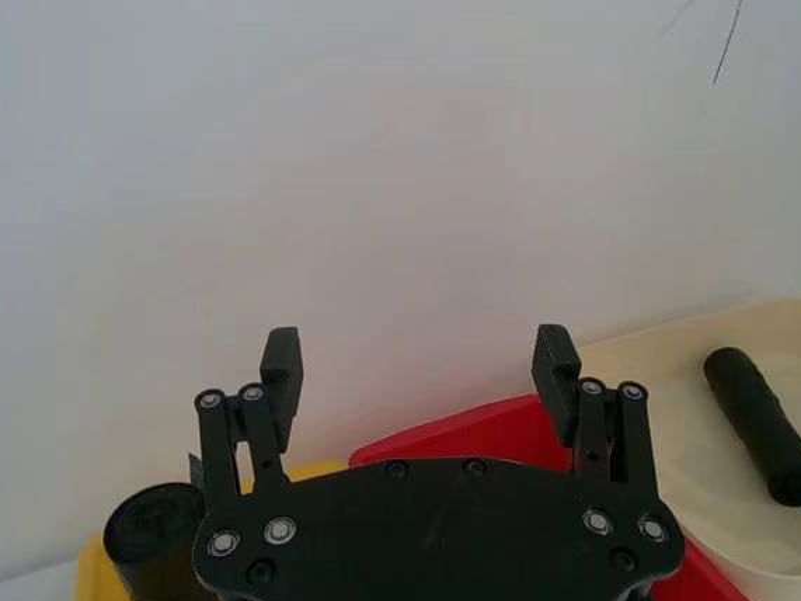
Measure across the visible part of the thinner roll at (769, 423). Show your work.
Actual size ~ 4.7 cm
Edge pixels: (742, 440), (784, 414)
Apparent size = sqrt((784 - 742)**2 + (440 - 414)**2) = 49 px
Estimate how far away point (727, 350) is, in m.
0.607
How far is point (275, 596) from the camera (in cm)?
9.3
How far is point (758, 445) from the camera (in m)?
0.506
